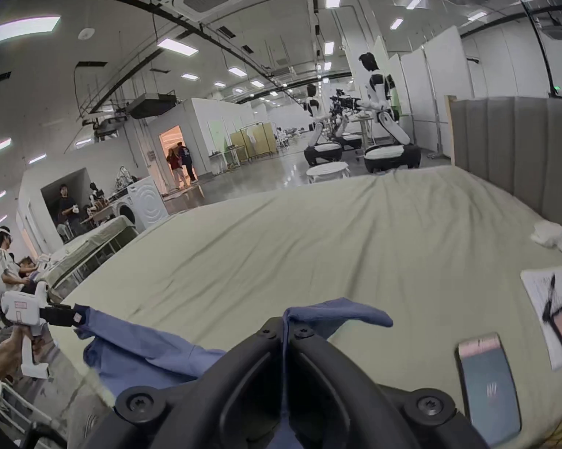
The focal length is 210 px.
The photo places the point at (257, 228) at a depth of 28.8 inches.
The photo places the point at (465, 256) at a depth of 12.4 inches.
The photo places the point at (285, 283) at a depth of 16.8 inches.
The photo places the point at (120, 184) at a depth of 94.4 inches.
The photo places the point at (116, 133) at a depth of 228.5 inches.
